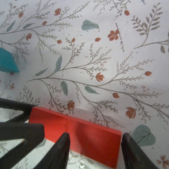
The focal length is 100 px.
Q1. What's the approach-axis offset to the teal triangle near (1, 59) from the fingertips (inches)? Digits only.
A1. 4.0

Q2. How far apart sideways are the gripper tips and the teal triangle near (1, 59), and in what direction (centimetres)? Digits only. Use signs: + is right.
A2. -16.4

